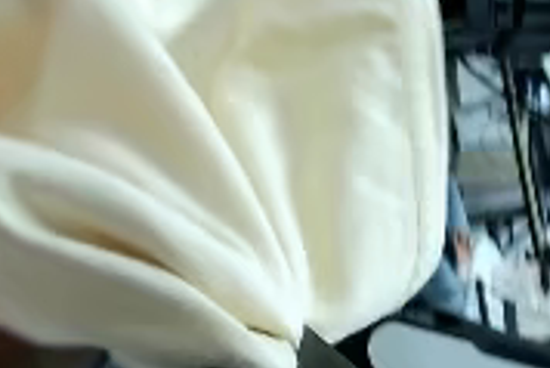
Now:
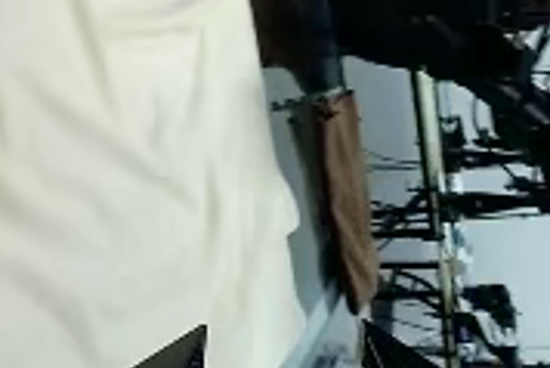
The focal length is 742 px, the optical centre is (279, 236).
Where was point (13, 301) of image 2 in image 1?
out of view
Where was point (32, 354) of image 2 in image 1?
out of view
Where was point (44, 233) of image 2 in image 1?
out of view
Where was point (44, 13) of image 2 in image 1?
out of view
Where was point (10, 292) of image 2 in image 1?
out of view
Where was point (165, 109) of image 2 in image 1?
out of view
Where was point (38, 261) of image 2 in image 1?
out of view
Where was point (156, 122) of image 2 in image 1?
out of view
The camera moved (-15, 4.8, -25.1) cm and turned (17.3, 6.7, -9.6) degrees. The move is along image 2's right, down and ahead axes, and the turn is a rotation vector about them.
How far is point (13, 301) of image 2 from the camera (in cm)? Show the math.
Match in image 1: out of view, so can't triangulate
Depth by eye ≈ 39.6 cm
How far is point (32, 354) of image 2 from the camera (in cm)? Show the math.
Match in image 1: out of view, so can't triangulate
Depth by eye ≈ 41.0 cm
